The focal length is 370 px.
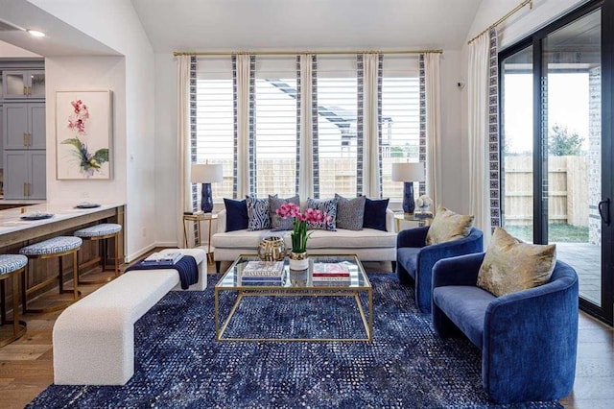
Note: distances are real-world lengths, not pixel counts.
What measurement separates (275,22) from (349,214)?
298 centimetres

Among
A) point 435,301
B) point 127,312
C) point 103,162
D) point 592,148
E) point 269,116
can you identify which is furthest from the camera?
point 269,116

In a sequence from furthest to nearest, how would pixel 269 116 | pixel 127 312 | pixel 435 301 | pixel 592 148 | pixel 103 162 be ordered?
pixel 269 116 → pixel 103 162 → pixel 592 148 → pixel 435 301 → pixel 127 312

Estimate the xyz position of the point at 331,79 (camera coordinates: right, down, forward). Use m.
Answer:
(0.38, -1.94, 5.73)

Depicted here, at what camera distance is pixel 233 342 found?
274cm

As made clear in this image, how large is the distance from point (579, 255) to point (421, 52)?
362 centimetres

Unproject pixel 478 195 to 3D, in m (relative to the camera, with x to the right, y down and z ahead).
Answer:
(2.33, -0.12, 5.03)

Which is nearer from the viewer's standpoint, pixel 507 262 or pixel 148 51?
pixel 507 262

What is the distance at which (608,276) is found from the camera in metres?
3.07

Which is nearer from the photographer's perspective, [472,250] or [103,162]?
[472,250]

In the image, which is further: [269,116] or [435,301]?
[269,116]

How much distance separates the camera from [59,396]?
209cm

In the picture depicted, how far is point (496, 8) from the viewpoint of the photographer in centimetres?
470

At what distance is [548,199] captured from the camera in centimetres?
390

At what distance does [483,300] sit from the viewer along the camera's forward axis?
94.2 inches

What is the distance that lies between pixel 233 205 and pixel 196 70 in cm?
234

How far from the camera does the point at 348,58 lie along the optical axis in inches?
224

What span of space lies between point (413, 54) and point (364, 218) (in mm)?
2715

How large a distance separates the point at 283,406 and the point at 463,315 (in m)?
1.19

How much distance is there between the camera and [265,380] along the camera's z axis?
88.4 inches

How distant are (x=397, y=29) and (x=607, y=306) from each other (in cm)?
433

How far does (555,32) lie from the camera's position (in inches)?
147

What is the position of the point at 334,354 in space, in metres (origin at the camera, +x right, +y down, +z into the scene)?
(0.19, 1.04, 2.55)
